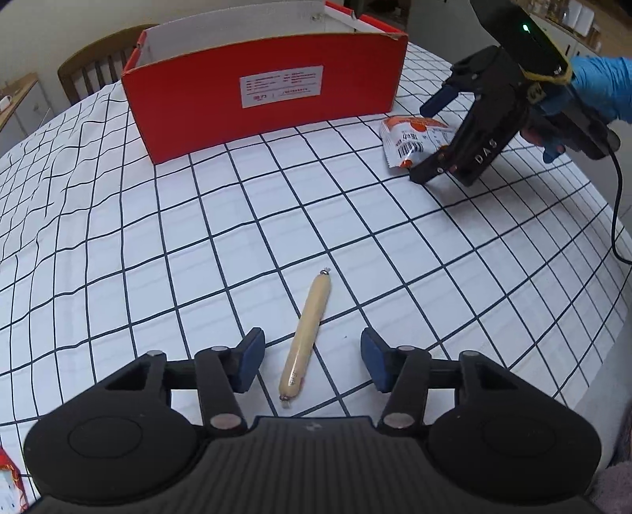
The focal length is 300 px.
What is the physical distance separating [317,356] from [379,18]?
3088mm

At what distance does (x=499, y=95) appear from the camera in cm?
16.4

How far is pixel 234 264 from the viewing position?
0.673 ft

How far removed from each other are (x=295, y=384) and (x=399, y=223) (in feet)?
0.484

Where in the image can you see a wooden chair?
(93, 65)

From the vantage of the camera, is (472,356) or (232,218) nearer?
(472,356)

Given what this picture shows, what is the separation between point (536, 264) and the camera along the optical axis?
0.216 metres

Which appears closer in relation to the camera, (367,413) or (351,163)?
(367,413)

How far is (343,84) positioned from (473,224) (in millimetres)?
189

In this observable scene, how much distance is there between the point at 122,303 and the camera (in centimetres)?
18.4

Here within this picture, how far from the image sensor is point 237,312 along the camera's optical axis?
0.187 m

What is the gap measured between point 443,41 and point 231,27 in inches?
88.71

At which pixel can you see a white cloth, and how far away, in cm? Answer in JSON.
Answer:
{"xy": [166, 222], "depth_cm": 22.3}

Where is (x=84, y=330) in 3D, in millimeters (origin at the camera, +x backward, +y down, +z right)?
(-169, 50, -171)

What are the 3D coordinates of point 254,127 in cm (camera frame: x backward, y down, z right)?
(-27.5, -13.8, -5.8)

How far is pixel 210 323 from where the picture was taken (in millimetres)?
182

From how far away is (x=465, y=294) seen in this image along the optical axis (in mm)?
199

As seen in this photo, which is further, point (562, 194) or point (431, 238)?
point (562, 194)

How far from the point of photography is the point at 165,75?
184 mm
